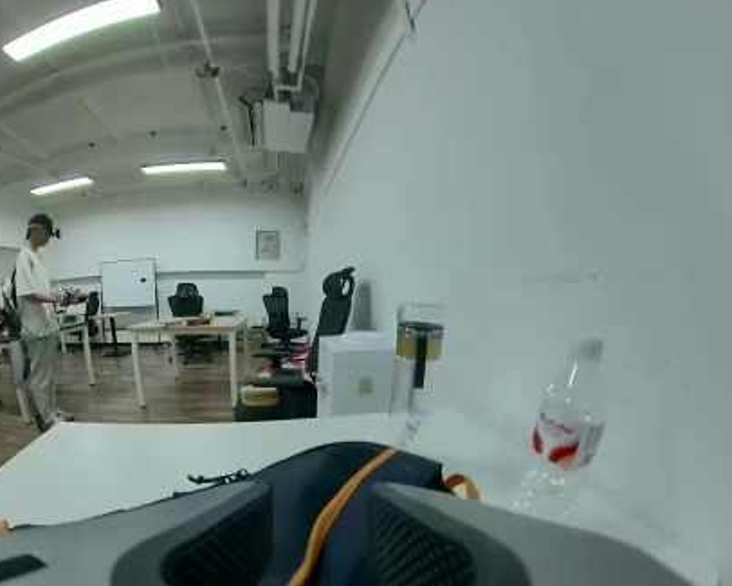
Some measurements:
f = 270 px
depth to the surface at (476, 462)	14 in
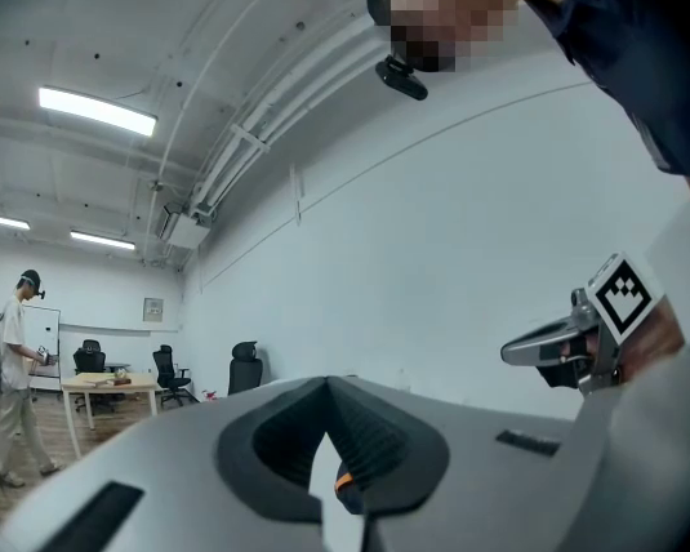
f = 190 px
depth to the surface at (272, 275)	65 in
